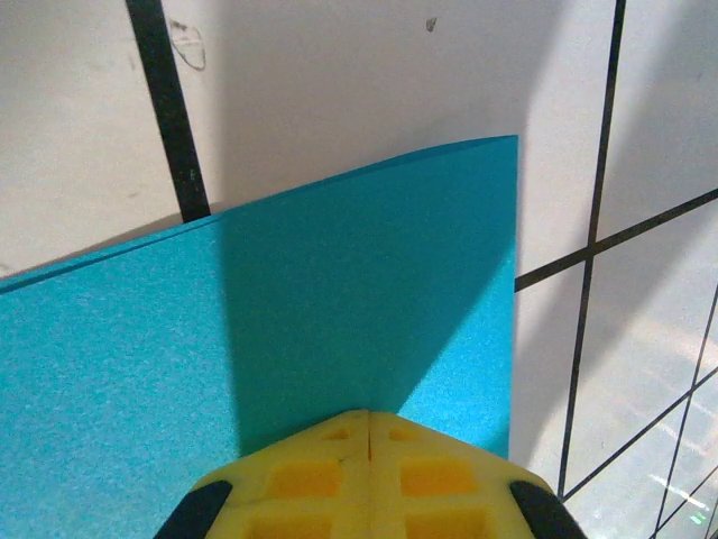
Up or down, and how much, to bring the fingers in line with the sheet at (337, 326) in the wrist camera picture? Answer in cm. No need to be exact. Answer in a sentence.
In the wrist view, the vertical jog that puts the tool tip in line with the sheet at (337, 326) is 3 centimetres up.
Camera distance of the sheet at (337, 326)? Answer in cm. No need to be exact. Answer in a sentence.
The depth at the sheet at (337, 326) is 8 centimetres.
